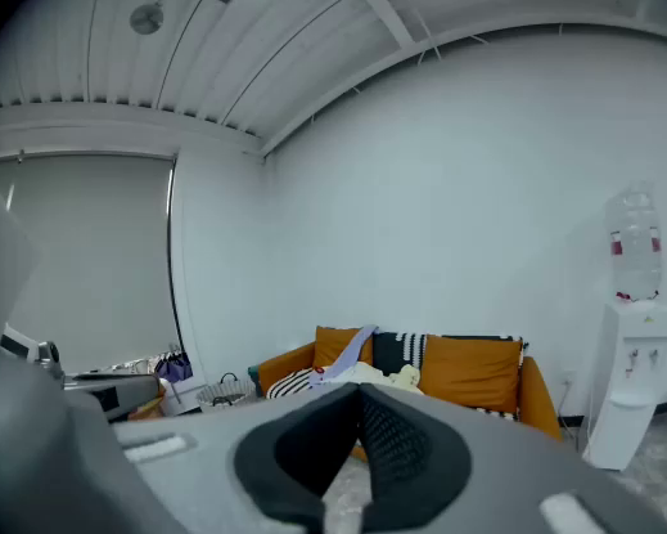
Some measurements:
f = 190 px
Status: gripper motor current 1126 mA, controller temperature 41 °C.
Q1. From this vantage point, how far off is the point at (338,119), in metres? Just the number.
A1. 1.65

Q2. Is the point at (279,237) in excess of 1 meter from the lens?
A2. yes

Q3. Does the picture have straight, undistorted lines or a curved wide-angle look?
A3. A curved wide-angle look

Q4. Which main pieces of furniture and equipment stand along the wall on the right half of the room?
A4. A sofa and a water dispenser

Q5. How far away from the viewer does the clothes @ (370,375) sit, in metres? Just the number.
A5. 1.13

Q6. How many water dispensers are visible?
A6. One

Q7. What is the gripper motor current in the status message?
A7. The gripper motor current is 1126 mA.

